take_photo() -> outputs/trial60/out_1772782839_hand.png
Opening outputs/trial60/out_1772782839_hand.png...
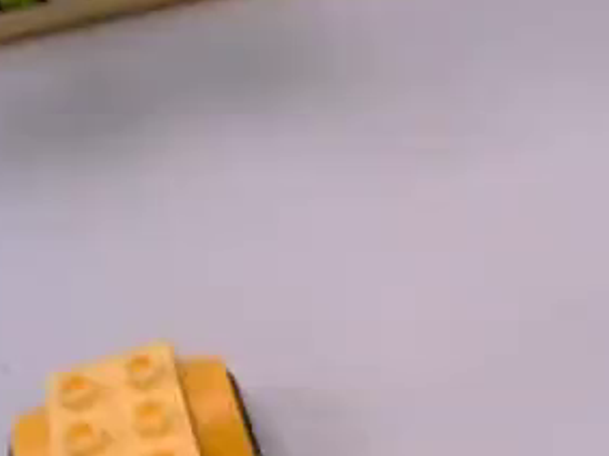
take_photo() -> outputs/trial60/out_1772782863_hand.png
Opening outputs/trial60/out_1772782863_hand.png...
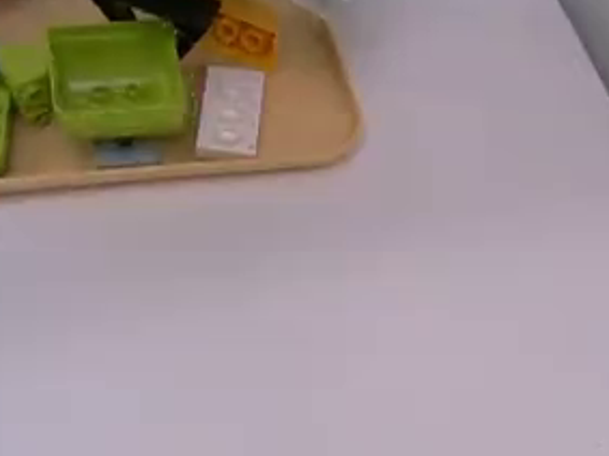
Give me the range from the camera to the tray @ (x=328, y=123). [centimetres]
Roughly 50 cm.

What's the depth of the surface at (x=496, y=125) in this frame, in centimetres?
Roughly 53 cm.

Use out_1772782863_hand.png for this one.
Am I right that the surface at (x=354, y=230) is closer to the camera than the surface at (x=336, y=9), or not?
Yes.

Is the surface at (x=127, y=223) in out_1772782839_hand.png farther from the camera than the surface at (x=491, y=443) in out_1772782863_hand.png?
No.

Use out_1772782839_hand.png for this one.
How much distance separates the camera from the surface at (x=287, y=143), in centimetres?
Roughly 37 cm.

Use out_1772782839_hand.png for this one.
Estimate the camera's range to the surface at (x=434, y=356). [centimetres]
Roughly 26 cm.

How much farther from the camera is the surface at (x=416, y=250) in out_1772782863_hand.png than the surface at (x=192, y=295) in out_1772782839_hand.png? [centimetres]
17 cm.

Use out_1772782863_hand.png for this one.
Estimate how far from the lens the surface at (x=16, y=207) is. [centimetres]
Roughly 45 cm.

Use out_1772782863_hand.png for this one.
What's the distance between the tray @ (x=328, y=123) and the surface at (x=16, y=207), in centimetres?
Roughly 18 cm.

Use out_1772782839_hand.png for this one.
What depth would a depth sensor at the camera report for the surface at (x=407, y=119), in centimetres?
Roughly 37 cm.

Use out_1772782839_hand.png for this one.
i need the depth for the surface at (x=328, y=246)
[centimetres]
Roughly 31 cm.

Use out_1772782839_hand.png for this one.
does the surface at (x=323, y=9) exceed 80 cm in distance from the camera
No.

